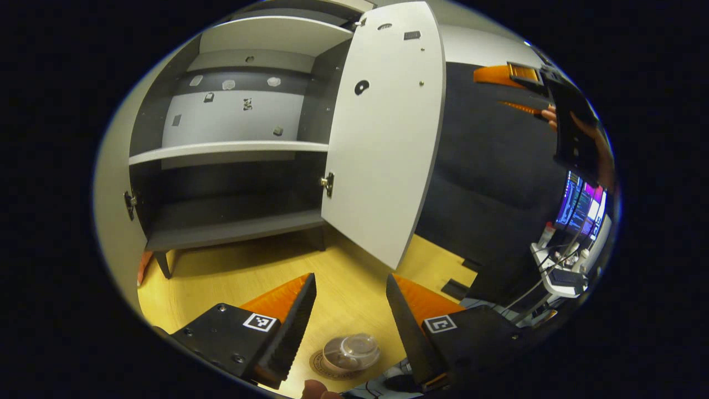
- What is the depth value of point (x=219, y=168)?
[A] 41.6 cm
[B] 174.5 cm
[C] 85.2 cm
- [A]
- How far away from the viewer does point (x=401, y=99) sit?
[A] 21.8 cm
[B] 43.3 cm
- [A]
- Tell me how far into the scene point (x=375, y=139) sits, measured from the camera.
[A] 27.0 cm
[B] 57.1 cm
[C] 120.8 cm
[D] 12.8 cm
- [A]
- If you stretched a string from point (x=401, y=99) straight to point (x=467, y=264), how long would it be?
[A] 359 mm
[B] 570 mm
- [B]
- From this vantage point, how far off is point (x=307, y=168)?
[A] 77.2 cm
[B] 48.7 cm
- [B]
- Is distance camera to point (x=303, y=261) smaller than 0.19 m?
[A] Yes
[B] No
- [B]
